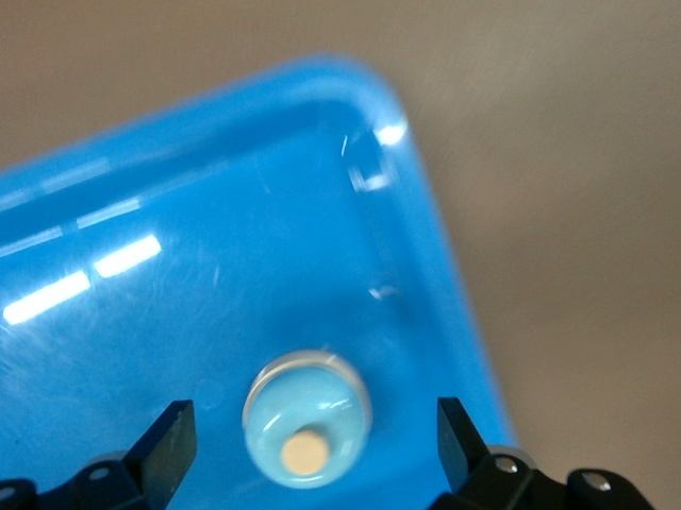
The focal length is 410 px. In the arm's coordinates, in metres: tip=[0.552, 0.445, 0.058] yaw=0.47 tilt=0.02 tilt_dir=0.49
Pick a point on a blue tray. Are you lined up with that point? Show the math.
Blue tray: pixel (253, 223)
Where the gripper would land: (318, 373)
Error right in the image ≈ -0.032 m
Error up in the image ≈ 0.071 m
Image right, in the arm's axes = (cos(yaw), sin(yaw)) = (cos(0.47), sin(0.47)) = (0.892, 0.453)
Image up, in the arm's axes = (-sin(yaw), cos(yaw)) = (-0.453, 0.892)
Move = error right * image right + error up * image up = -0.032 * (0.892, 0.453) + 0.071 * (-0.453, 0.892) = (-0.061, 0.049) m
Goal = tip + move = (0.552, 0.445) + (-0.061, 0.049) = (0.491, 0.494) m
Length of the move = sqrt((-0.061)^2 + 0.049^2) = 0.078 m
Lined up (within 0.02 m)? 0.078 >= 0.02, so no
